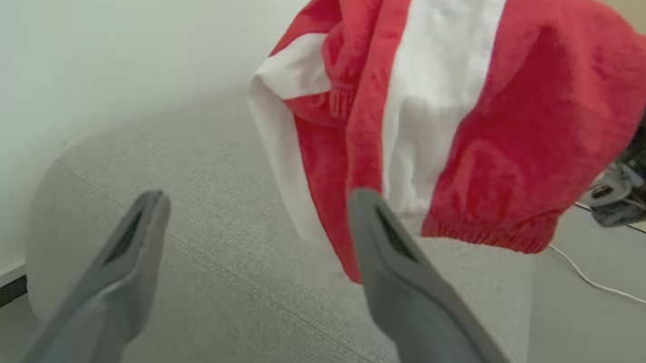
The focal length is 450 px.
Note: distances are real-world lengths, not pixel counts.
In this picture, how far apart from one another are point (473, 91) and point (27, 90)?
0.58 m

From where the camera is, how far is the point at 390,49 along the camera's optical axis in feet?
0.62

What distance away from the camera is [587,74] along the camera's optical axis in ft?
0.58

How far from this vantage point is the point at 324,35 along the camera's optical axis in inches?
9.50

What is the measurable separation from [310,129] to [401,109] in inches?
2.43

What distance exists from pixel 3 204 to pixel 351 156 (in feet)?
2.00

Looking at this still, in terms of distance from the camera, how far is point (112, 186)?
0.46 m

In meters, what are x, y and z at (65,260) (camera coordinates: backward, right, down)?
(-0.465, -0.290, 0.091)

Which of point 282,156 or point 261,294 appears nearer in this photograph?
point 282,156

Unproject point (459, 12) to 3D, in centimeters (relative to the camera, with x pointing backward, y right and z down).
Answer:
(-19.1, 5.5, -7.0)

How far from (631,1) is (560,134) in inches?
54.68

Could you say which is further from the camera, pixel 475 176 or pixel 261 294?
pixel 261 294

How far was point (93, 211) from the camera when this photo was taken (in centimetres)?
45.0

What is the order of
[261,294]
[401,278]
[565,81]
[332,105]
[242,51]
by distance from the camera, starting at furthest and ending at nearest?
[242,51]
[261,294]
[332,105]
[565,81]
[401,278]

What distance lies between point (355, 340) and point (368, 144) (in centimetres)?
24.8

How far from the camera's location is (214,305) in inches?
15.91

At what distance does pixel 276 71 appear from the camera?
23.8 centimetres

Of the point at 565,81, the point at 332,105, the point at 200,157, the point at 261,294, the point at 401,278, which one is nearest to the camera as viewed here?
the point at 401,278

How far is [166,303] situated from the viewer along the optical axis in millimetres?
416

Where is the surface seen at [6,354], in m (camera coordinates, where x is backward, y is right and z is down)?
(-0.582, -0.458, 0.256)

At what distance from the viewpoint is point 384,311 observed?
89mm

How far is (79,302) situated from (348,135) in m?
0.14
